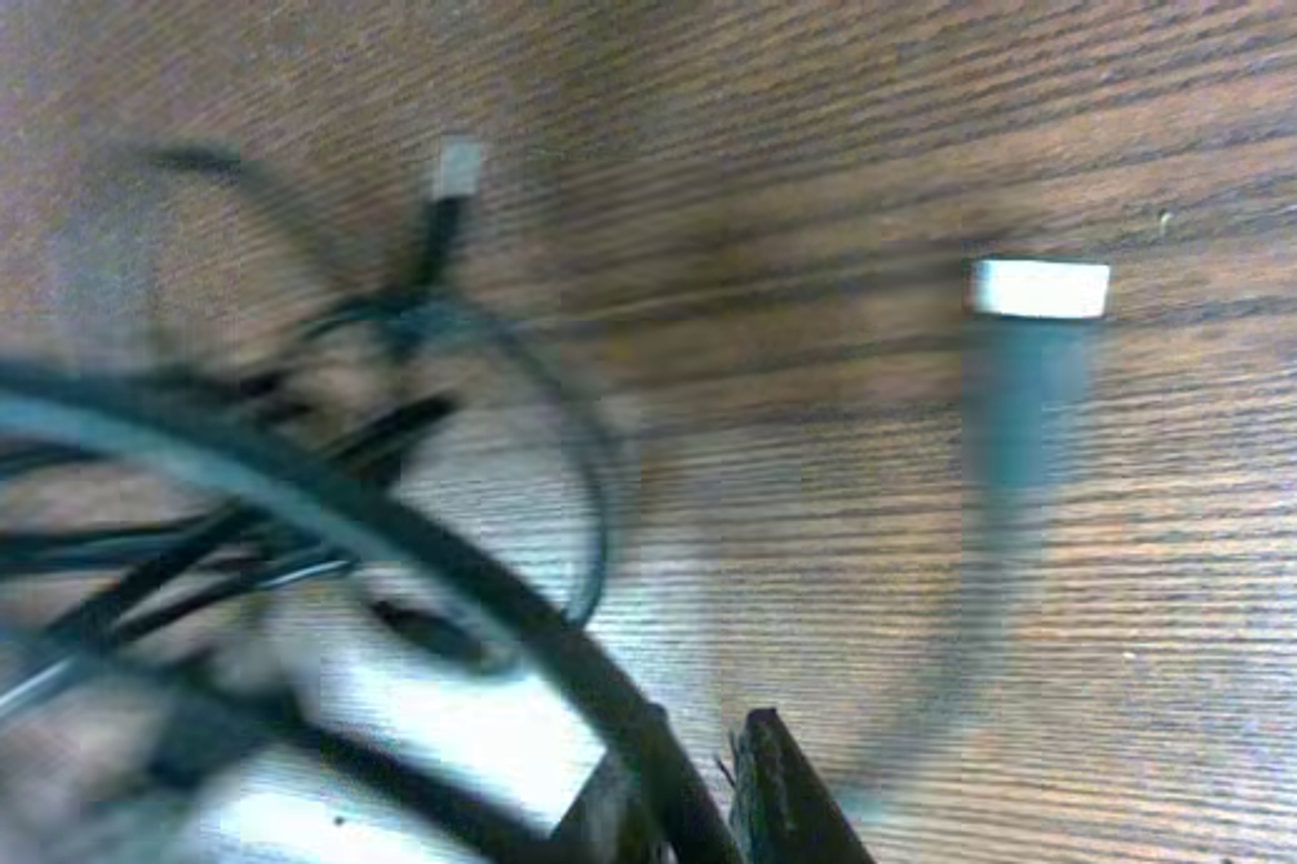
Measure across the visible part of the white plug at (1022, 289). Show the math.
True span ~ 1.7 cm
Edges: (972, 289), (1107, 289)
Span in the image = 1107 - 972 = 135 px
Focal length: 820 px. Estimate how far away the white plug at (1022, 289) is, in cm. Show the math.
Depth = focal length * true span / span in the image = 820 * 1.7 / 135 = 10.3 cm
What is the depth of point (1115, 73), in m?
0.099
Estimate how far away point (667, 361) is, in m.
0.138
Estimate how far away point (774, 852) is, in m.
0.061
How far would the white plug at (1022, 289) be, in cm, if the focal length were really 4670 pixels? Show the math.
Depth = focal length * true span / span in the image = 4670 * 1.7 / 135 = 58.8 cm
